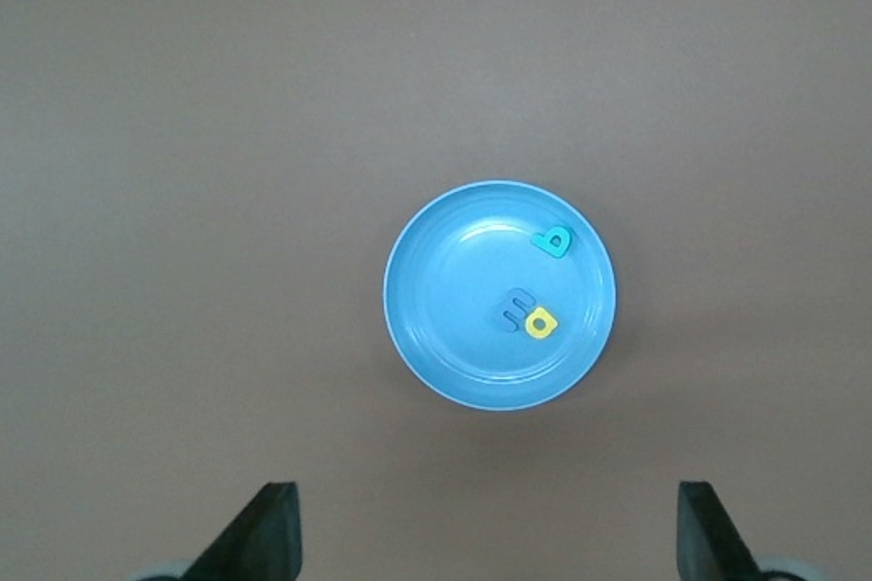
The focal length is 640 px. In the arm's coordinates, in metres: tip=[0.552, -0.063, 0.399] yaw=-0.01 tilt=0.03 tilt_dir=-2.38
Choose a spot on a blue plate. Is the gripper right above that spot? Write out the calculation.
Blue plate: pixel (498, 287)
Spot straight below the gripper: (531, 274)
Offset right in the image ≈ -0.029 m
Offset up in the image ≈ -0.011 m
Image right, in the arm's axes = (cos(yaw), sin(yaw)) = (cos(-0.01), sin(-0.01)) = (1.000, -0.010)
Image up, in the arm's axes = (-sin(yaw), cos(yaw)) = (0.010, 1.000)
Move = offset right × image right + offset up × image up = -0.029 × (1.000, -0.010) + (-0.011) × (0.010, 1.000) = (-0.029, -0.011) m
New position = tip + move = (0.552, -0.063) + (-0.029, -0.011) = (0.523, -0.074) m
Distance to move = √((-0.029)² + (-0.011)²) = 0.031 m
Lined up (within 0.02 m)? 0.031 ≥ 0.02, so no
